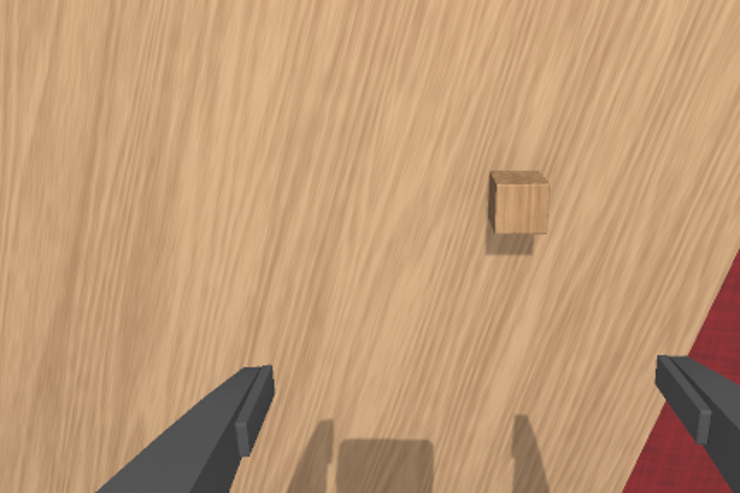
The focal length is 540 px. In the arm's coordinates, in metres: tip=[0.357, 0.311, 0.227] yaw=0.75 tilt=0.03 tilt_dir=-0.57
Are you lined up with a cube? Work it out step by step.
Cube: at (518, 202)
Going straight down, the gripper lands at: (438, 197)
Gap right in the picture ~ 0.034 m
Gap up in the picture ~ 0.004 m
Picture right, in the arm's axes = (cos(yaw), sin(yaw)) = (cos(0.75), sin(0.75)) = (0.732, 0.682)
Picture up, in the arm's axes = (-sin(yaw), cos(yaw)) = (-0.682, 0.732)
Move = gap right * picture right + gap up * picture up = 0.034 * (0.732, 0.682) + 0.004 * (-0.682, 0.732) = (0.022, 0.026) m
Goal = tip + move = (0.357, 0.311) + (0.022, 0.026) = (0.379, 0.337) m
Length of the move = sqrt(0.022**2 + 0.026**2) = 0.034 m
Lined up (within 0.02 m)? 0.034 >= 0.02, so no
